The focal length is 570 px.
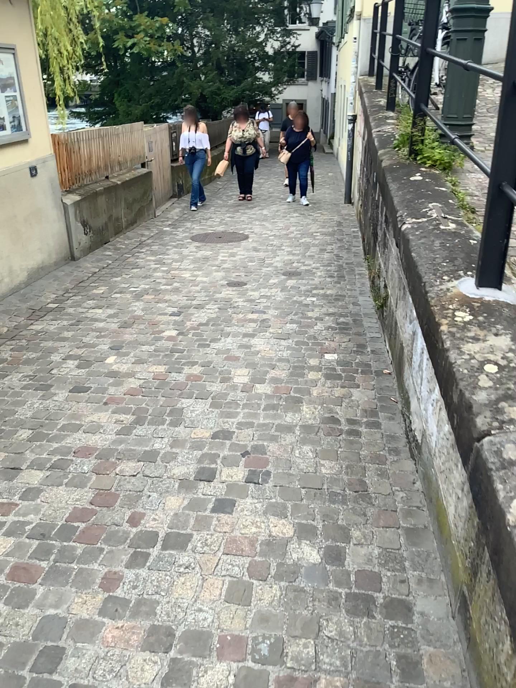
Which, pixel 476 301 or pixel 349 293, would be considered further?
pixel 349 293

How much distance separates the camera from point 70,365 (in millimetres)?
3441

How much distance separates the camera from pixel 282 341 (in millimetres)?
3756

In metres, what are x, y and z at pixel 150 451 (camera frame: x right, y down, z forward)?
(-0.47, 0.51, 2.55)

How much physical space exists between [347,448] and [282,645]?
106 centimetres

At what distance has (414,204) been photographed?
2848 millimetres

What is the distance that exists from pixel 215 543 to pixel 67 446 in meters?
0.95

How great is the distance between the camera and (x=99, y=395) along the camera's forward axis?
3.07 meters

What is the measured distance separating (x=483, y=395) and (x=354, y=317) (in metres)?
2.71

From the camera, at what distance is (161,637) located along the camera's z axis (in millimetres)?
1639

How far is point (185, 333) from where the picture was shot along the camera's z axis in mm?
3924

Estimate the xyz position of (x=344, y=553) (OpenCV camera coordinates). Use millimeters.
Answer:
(296, 737, 1943)

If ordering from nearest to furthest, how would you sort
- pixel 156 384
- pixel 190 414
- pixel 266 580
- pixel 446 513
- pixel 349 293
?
1. pixel 266 580
2. pixel 446 513
3. pixel 190 414
4. pixel 156 384
5. pixel 349 293

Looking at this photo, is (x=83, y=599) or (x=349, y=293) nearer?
(x=83, y=599)

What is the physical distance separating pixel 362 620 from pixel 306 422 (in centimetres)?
117

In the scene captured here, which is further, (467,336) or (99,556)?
(99,556)

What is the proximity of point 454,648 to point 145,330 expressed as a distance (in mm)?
2884

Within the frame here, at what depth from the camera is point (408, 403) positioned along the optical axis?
2871 mm

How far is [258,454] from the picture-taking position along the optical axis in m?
2.52

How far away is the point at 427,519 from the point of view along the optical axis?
2090 mm

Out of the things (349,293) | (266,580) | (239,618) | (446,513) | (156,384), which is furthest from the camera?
(349,293)

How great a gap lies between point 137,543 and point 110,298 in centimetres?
302

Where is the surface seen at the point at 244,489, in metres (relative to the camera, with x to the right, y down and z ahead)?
(-0.05, 0.61, 2.29)
